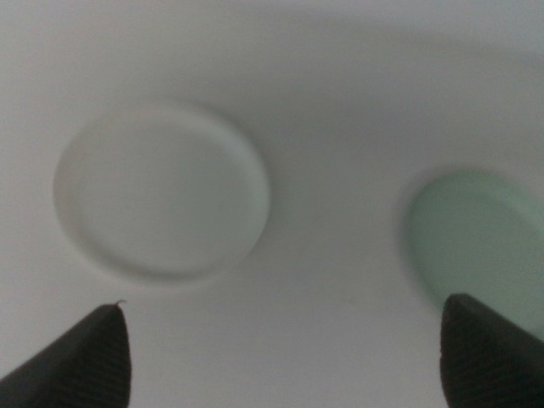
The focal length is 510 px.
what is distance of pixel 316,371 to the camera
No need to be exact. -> I'd say 44cm.
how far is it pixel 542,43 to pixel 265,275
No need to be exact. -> Roughly 49cm in a straight line.
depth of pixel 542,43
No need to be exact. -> About 67cm.
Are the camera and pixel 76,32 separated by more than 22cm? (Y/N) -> Y
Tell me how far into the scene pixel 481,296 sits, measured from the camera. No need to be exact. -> Its depth is about 50cm.
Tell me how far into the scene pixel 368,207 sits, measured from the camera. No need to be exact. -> About 53cm from the camera.
